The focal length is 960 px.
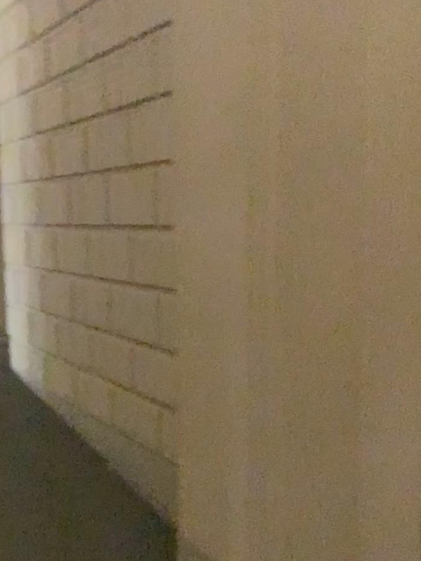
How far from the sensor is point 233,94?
2947mm

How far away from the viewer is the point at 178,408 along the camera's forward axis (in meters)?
3.32

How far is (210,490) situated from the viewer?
3.21 metres

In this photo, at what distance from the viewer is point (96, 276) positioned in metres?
4.97

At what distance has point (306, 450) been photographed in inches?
118

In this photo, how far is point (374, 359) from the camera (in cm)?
288

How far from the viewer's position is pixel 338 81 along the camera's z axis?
115 inches

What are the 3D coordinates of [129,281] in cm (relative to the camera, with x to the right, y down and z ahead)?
(-38, 0, 452)

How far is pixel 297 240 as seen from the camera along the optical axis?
2967mm

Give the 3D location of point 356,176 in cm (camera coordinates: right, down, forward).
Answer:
(42, -30, 290)

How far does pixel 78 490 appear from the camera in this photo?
469 cm

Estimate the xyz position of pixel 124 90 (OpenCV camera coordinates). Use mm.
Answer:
(-391, -849, 4411)
